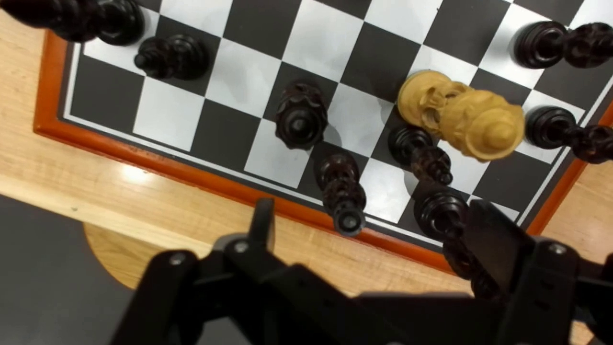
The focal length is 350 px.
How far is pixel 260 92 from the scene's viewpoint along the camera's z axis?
9.06 inches

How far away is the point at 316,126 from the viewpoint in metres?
0.172

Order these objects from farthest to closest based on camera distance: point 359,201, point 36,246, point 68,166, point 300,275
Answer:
point 36,246, point 68,166, point 359,201, point 300,275

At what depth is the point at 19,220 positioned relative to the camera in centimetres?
129.3

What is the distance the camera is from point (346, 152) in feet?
0.798

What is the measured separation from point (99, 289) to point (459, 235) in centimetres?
161.0

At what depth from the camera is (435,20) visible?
214mm

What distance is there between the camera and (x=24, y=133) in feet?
0.851

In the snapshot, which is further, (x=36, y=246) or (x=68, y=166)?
(x=36, y=246)

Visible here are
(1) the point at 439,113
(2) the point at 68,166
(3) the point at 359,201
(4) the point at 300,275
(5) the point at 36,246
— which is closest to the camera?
(4) the point at 300,275

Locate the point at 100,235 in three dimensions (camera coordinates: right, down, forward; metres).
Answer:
(-0.388, 0.117, 0.660)

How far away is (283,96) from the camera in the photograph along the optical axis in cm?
20.9

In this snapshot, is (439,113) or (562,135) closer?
(439,113)

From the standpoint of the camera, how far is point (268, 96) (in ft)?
0.757

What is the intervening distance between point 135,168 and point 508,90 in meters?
0.268

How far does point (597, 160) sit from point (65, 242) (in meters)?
1.616

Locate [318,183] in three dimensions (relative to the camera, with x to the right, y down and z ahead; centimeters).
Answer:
(0.8, 0.7, 24.2)

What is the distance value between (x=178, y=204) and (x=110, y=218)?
58 mm

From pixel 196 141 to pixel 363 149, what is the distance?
0.378ft

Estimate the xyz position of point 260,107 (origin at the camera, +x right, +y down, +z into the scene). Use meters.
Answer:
(-0.031, -0.043, 0.233)

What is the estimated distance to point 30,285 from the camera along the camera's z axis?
1.447m

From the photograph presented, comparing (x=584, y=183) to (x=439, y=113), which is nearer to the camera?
(x=439, y=113)

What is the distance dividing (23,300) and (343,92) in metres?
1.847
